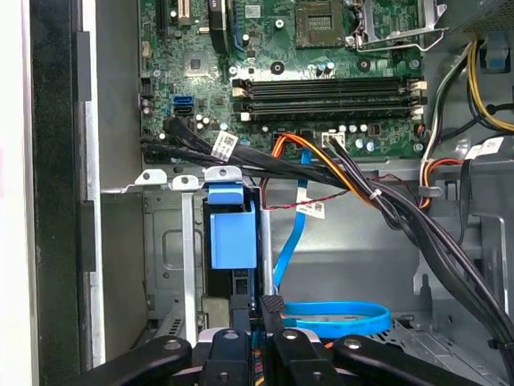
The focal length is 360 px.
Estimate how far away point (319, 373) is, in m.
0.09
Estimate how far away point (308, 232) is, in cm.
32.2
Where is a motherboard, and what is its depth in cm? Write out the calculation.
Position in the image: (254, 53)
Opposite edges: (140, 58), (420, 58)
Size in the image = 420 - 140 = 280 px
Real size: about 24.2 cm
Distance from the camera = focal length * real size / size in the image = 360 * 24.2 / 280 = 31.1 cm
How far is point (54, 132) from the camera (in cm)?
15.2
